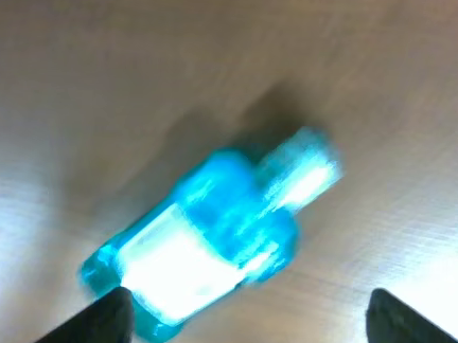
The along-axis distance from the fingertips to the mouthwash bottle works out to 7 cm.
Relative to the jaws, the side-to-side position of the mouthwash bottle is 2 cm to the left.
